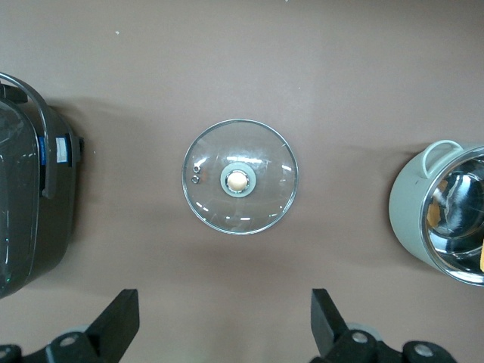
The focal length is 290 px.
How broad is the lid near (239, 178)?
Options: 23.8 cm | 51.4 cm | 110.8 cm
23.8 cm
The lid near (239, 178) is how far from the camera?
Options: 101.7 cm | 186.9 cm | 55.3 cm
55.3 cm
